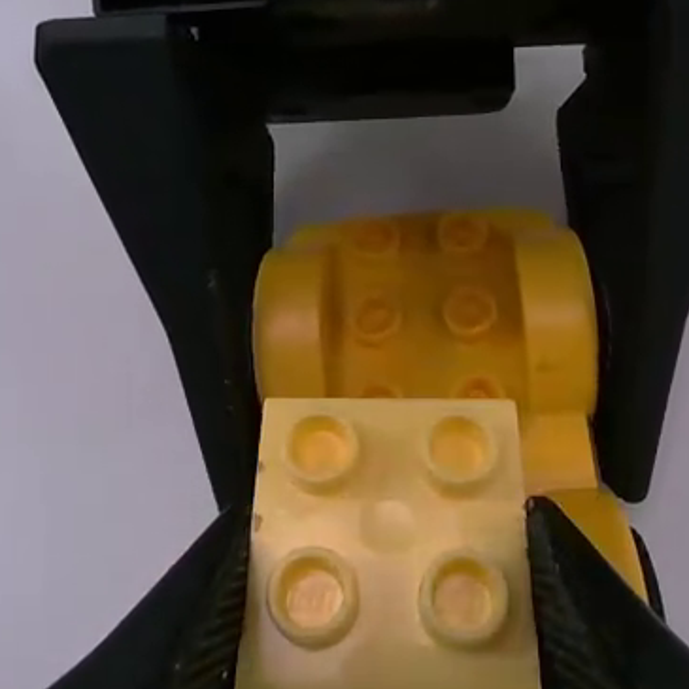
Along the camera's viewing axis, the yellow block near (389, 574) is 8.2 cm out.
